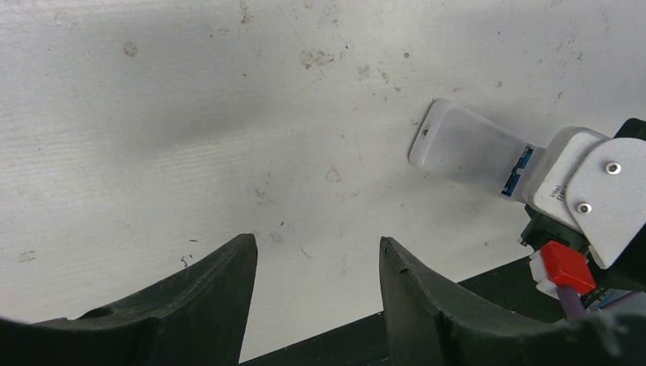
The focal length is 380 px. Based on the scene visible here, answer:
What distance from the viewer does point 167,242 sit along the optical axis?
9.43 inches

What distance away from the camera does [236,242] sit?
13.0cm

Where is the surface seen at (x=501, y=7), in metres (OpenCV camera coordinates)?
(0.128, -0.126, 0.275)

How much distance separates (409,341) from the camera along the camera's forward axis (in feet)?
0.294

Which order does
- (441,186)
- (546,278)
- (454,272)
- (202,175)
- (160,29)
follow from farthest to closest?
(454,272) > (441,186) > (202,175) > (160,29) > (546,278)

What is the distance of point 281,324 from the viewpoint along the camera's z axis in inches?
11.96

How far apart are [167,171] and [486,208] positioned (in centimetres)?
27.6

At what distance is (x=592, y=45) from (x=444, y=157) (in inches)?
7.10

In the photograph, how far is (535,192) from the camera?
17.0 centimetres

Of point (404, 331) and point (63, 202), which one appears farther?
point (63, 202)

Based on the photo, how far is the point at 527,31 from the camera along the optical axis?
29.2cm

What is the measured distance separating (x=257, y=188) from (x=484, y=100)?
19.0 centimetres

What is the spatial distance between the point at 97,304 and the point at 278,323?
129 mm

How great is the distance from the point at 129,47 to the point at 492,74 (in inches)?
9.81

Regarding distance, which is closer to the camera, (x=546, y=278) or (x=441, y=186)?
(x=546, y=278)

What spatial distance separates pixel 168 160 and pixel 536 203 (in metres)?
0.194

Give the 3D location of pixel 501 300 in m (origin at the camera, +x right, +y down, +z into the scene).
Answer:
(0.204, 0.133, 0.423)

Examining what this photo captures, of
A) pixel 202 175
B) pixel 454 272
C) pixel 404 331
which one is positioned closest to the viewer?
pixel 404 331

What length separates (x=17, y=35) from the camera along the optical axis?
0.176m

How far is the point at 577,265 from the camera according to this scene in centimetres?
15.4

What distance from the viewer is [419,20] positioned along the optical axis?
0.253 m

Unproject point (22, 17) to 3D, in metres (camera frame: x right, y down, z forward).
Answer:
(-0.134, -0.074, 0.174)

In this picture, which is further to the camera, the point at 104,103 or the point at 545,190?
the point at 104,103
